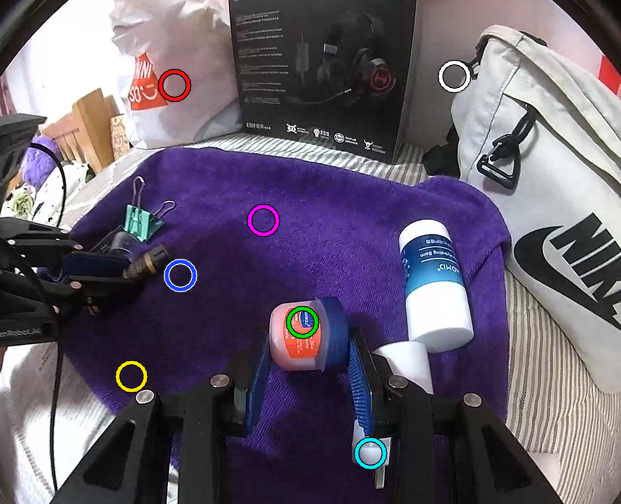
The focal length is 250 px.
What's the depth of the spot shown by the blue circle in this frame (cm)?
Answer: 16.0
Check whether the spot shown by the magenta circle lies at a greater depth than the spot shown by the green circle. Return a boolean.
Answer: true
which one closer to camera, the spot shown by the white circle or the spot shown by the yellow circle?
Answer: spot shown by the yellow circle
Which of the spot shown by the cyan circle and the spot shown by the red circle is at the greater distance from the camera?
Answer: spot shown by the red circle
